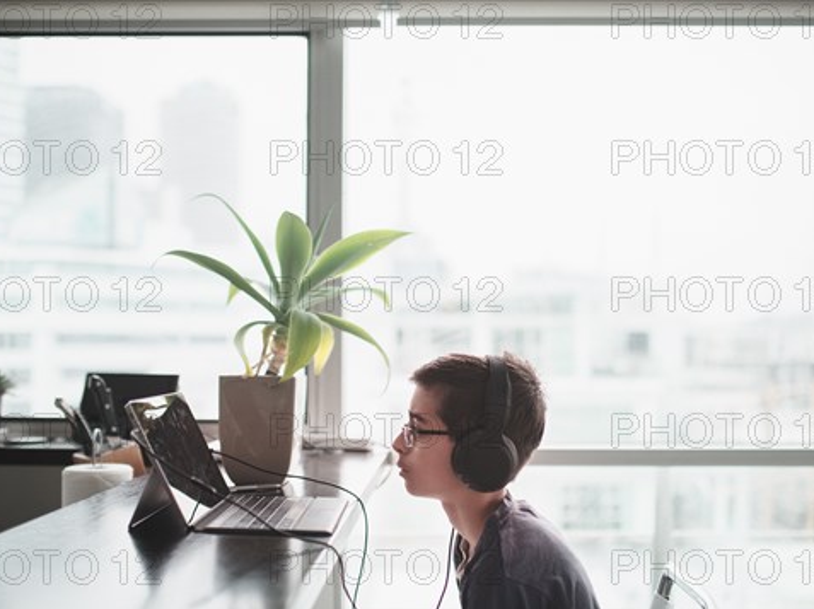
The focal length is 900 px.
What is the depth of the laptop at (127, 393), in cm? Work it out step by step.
Endpoints: (83, 387), (177, 390)
Real span ≈ 27.5 cm
Apparent span = √((177 − 83)² + (390 − 387)²) = 94 px
Depth = focal length × real span ÷ apparent span = 900 × 27.5 ÷ 94 = 263.3 cm
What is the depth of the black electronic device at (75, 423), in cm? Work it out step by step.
Endpoints: (58, 397), (93, 457)
Real span ≈ 17.6 cm
Apparent span = √((93 − 58)² + (457 − 397)²) = 69 px
Depth = focal length × real span ÷ apparent span = 900 × 17.6 ÷ 69 = 229.6 cm
